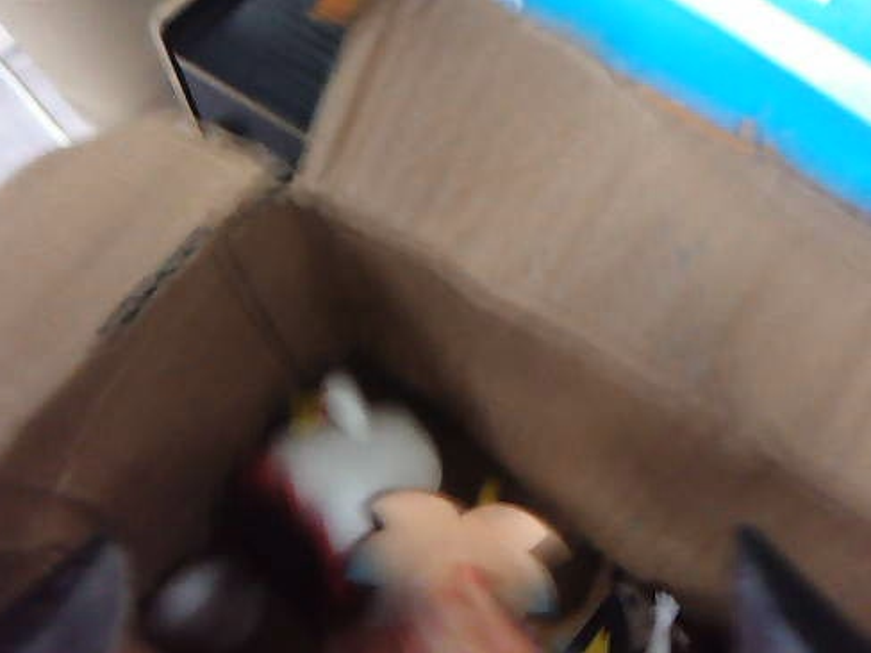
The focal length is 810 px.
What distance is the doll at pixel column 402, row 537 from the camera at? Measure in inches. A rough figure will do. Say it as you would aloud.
nine inches
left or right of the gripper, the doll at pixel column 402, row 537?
left
